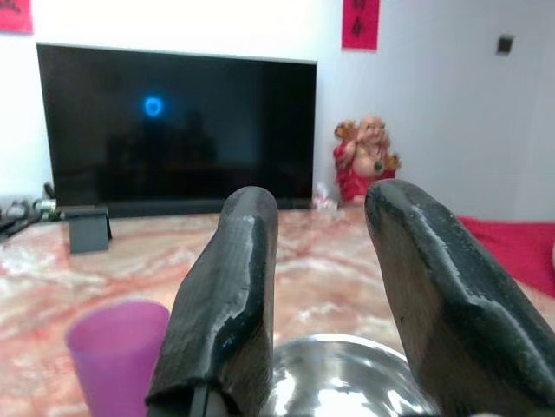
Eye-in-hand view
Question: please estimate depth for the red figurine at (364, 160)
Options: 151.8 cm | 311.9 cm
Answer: 151.8 cm

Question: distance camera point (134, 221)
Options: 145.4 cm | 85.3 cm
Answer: 85.3 cm

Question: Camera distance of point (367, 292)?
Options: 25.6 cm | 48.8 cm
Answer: 48.8 cm

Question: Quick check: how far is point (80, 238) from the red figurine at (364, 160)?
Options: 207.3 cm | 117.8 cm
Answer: 117.8 cm

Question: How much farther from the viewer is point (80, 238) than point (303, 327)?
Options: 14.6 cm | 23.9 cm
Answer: 23.9 cm

